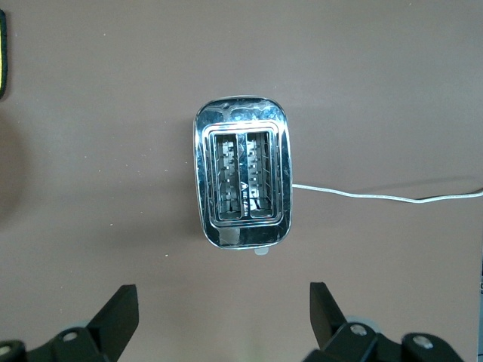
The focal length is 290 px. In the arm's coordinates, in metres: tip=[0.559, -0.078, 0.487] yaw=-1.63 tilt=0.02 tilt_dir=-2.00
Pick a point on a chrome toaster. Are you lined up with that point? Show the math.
Chrome toaster: at (241, 182)
Going straight down, the gripper lands at: (231, 188)
Error right in the picture ≈ 0.018 m
Error up in the picture ≈ 0.021 m
Picture right, in the arm's axes = (cos(yaw), sin(yaw)) = (cos(-1.63), sin(-1.63)) = (-0.059, -0.998)
Picture up, in the arm's axes = (-sin(yaw), cos(yaw)) = (0.998, -0.059)
Move = error right × picture right + error up × picture up = 0.018 × (-0.059, -0.998) + 0.021 × (0.998, -0.059) = (0.020, -0.019) m
Target = tip + move = (0.559, -0.078) + (0.020, -0.019) = (0.579, -0.097) m
Length of the move = √(0.020² + (-0.019)²) = 0.028 m
Lined up (within 0.02 m)? 0.028 ≥ 0.02, so no
